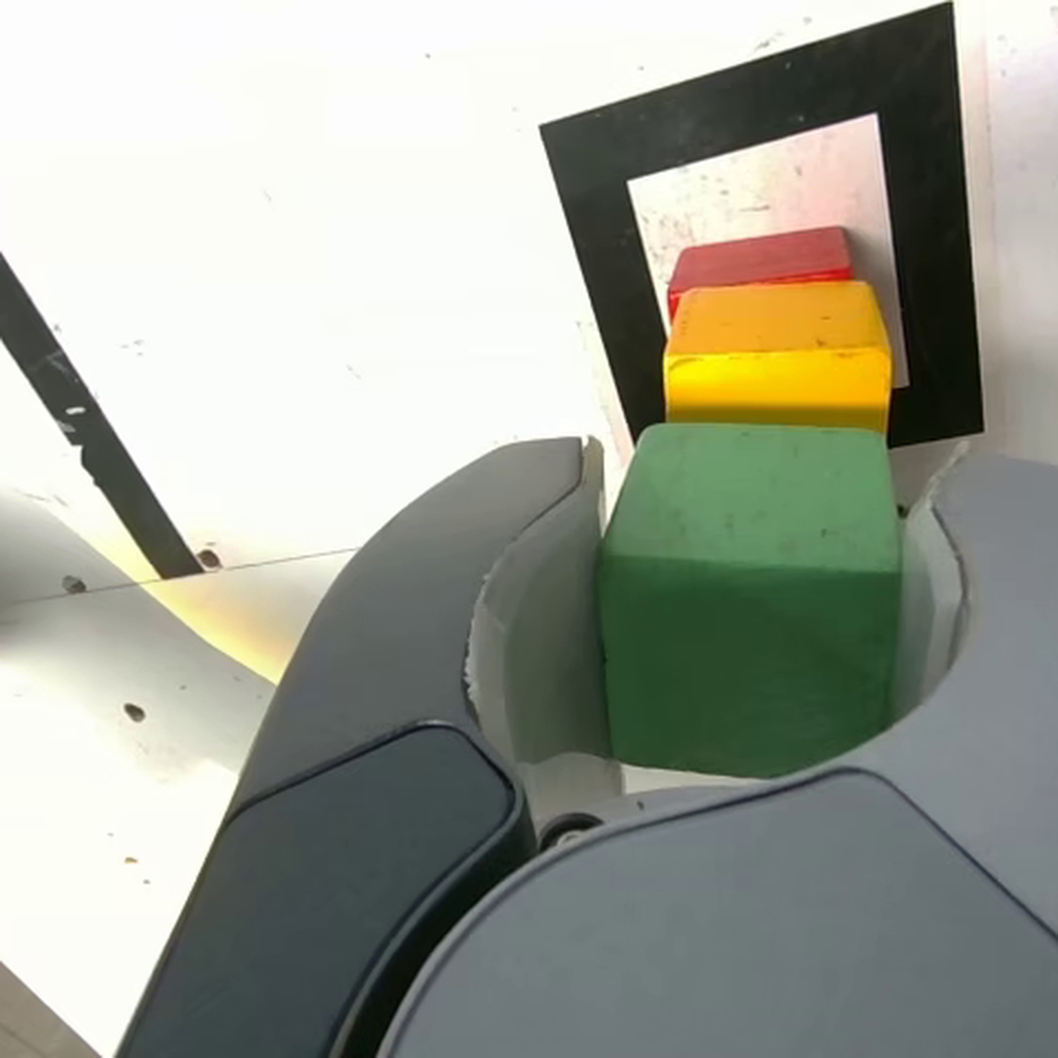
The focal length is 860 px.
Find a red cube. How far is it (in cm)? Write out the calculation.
Position in the image: (814, 254)
Edges: (670, 285), (847, 246)
Size in pixels = √((847 - 670)² + (285 - 246)²) = 181 px
Physical size ≈ 4.2 cm
Distance from the camera = focal length · physical size / size in pixels = 860 · 4.2 / 181 = 20.0 cm
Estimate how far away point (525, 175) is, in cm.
22.0
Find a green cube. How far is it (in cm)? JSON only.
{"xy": [810, 596], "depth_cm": 10.8}
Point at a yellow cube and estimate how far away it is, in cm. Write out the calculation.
Position in the image: (790, 353)
Edges: (667, 348), (889, 357)
Size in pixels = √((889 - 667)² + (357 - 348)²) = 222 px
Physical size ≈ 3.9 cm
Distance from the camera = focal length · physical size / size in pixels = 860 · 3.9 / 222 = 15.1 cm
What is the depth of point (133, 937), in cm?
47.4
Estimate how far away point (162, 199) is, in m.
0.24
